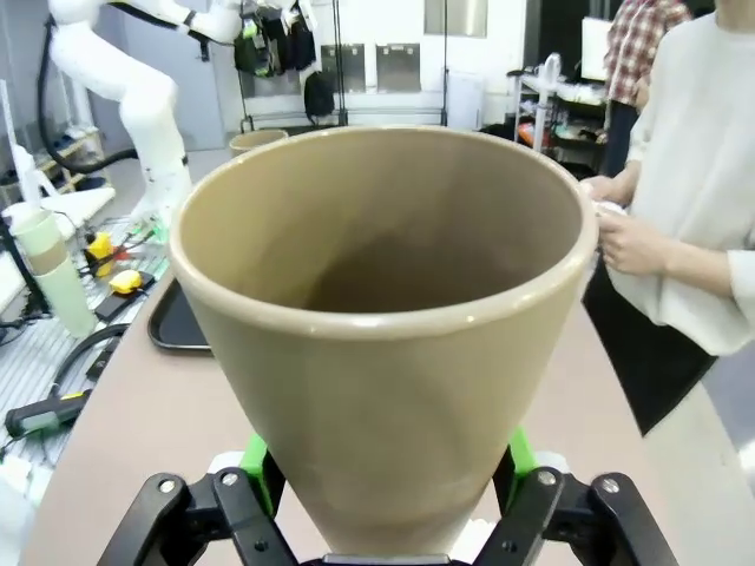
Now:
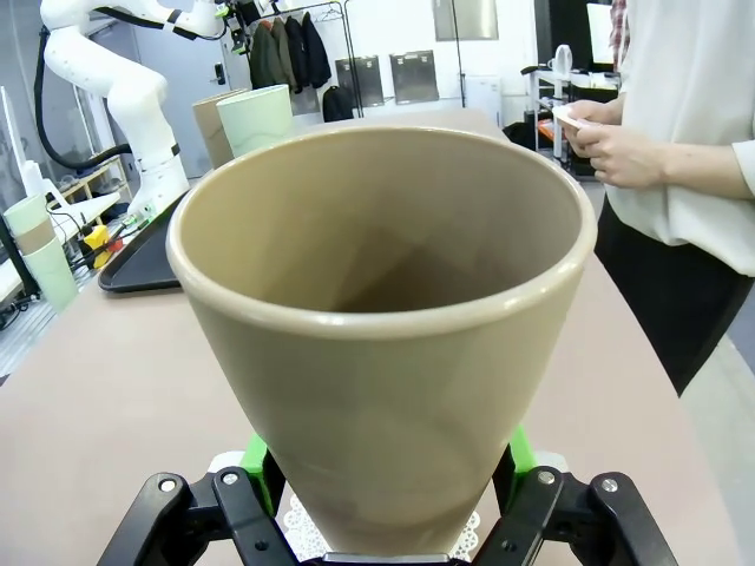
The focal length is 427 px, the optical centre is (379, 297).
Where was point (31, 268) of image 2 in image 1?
[43, 288]
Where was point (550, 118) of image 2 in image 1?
[531, 122]
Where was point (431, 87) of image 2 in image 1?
[413, 79]
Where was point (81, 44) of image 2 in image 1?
[92, 42]
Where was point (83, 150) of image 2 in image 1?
[60, 121]
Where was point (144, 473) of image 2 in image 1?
hidden
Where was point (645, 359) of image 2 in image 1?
[640, 450]
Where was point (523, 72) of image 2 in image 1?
[508, 75]
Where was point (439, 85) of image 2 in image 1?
[422, 78]
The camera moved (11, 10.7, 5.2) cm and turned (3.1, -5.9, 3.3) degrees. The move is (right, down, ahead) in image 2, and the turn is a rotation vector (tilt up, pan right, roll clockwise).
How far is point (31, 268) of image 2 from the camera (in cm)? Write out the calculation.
In image 1: (43, 288)
Lens distortion: too large to triangulate
Depth ≈ 60.8 cm
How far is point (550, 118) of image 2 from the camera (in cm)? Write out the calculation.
In image 1: (531, 122)
Lens distortion: too large to triangulate
Depth ≈ 307.8 cm
